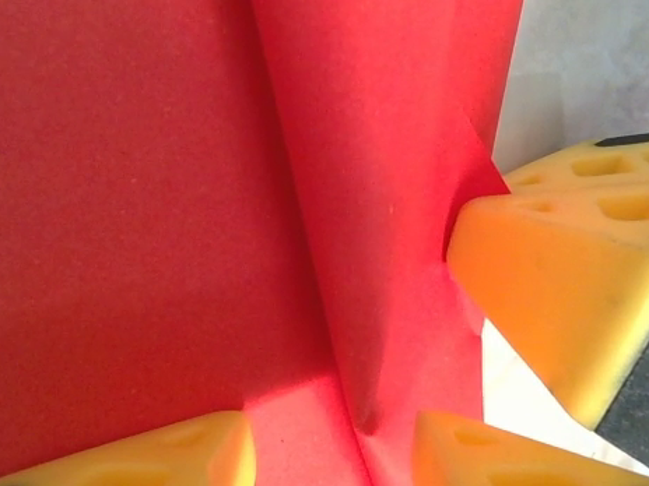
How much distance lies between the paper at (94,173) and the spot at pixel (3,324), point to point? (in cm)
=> Approx. 2.1 cm
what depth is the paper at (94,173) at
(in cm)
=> Approx. 6.8 cm
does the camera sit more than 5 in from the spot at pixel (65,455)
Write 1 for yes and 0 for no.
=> 0
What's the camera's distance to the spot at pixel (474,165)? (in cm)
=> Approx. 10.5 cm
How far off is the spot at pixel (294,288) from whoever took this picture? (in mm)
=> Approx. 92 mm
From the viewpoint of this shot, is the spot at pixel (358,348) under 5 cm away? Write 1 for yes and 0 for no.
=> 0
